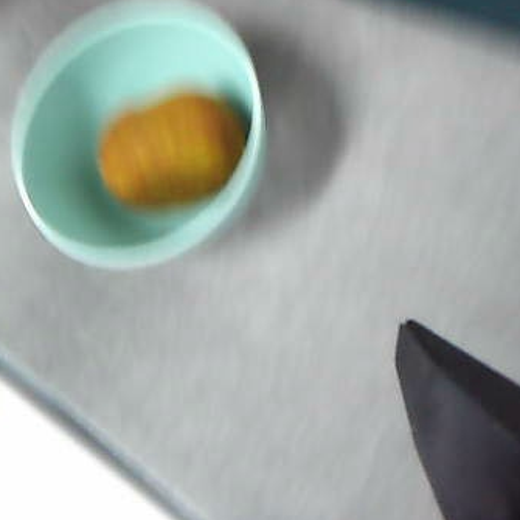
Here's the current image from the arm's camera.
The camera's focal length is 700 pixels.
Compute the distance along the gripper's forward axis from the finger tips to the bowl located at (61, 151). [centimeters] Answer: About 21.3 cm.
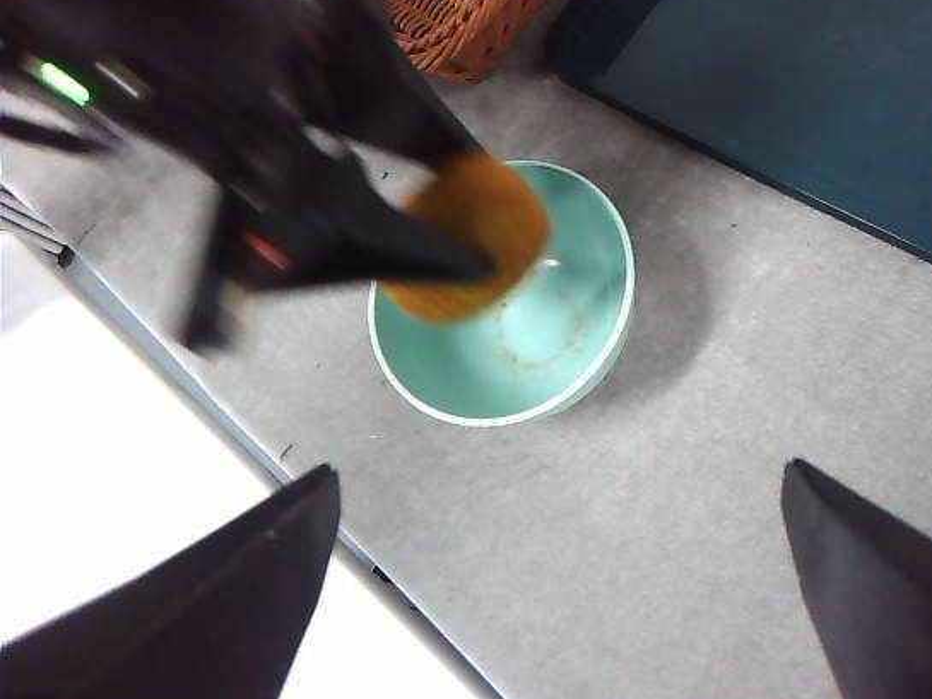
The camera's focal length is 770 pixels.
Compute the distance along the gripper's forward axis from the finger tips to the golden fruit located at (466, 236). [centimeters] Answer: About 14.9 cm.
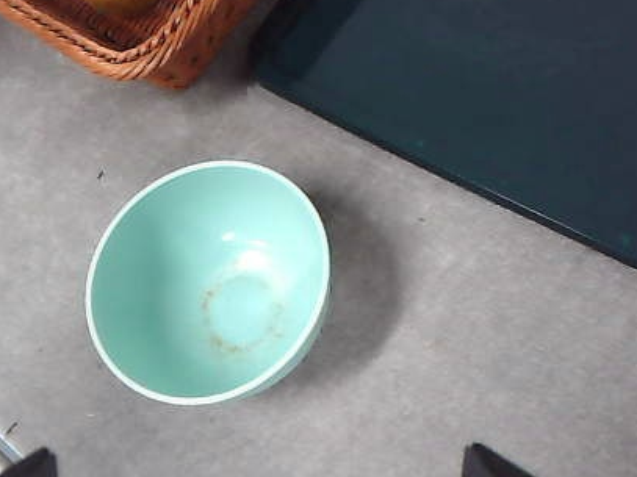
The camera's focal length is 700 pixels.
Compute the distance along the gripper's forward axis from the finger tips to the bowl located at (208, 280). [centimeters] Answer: About 25.3 cm.
